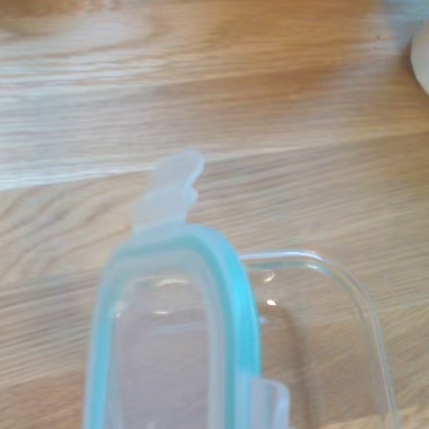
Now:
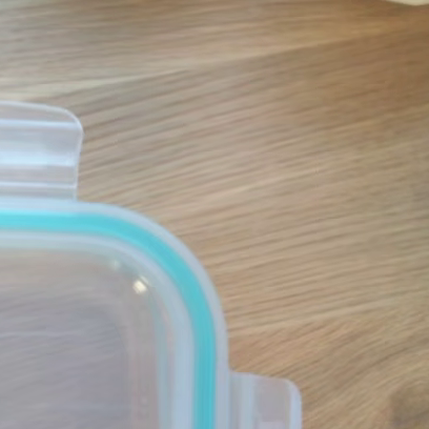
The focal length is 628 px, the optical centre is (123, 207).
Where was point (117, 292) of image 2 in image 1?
[298, 285]
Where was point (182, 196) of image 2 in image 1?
[332, 224]
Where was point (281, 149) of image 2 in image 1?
[390, 197]
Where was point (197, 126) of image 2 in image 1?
[338, 180]
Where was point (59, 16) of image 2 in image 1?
[246, 104]
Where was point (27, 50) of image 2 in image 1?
[228, 126]
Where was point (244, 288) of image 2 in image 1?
[374, 284]
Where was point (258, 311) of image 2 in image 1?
[383, 299]
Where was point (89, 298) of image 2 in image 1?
[282, 288]
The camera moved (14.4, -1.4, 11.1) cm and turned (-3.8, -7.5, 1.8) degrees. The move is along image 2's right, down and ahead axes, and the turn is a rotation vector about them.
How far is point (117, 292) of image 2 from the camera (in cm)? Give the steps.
Match in image 1: (298, 285)
Lens distortion: small
With the camera's turn undone = (298, 285) rotated by (3.8, 7.5, -1.8) degrees = (391, 239)
Shift in x = 391 - 117 = 274 px
Pixels from centre = 391 - 123 = 268 px
Depth = (focal length · move right - pixels from centre · move ahead) / shift = (628 · 14.4 - 268 · 11.1) / 274 = (9043.2 - 2974.8) / 274 = 6068.4 / 274 = 22.1 cm
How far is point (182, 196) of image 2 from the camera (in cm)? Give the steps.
Match in image 1: (332, 224)
Lens distortion: small
With the camera's turn undone = (332, 224) rotated by (3.8, 7.5, -1.8) degrees = (428, 174)
Shift in x = 428 - 182 = 246 px
Pixels from centre = 428 - 123 = 305 px
Depth = (focal length · move right - pixels from centre · move ahead) / shift = (628 · 14.4 - 305 · 11.1) / 246 = (9043.2 - 3385.5) / 246 = 5657.7 / 246 = 23.0 cm
